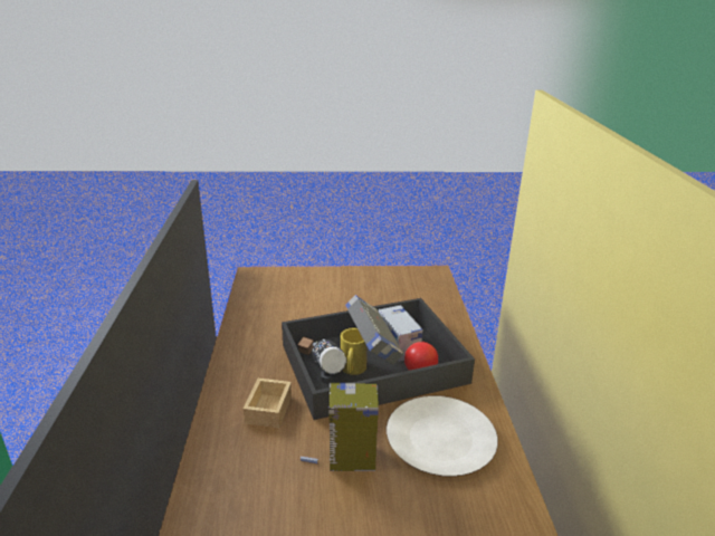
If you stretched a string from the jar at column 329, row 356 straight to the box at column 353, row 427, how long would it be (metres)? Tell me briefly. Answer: About 0.28 m.
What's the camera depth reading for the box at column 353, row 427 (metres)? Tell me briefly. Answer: Roughly 1.10 m.
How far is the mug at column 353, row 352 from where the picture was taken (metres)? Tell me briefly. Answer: Depth: 1.39 m.
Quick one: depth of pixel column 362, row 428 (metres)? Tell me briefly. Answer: It's 1.10 m away.
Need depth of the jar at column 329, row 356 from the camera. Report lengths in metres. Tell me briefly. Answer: Looks like 1.36 m.
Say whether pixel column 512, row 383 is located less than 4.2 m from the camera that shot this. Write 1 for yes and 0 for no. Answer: 1
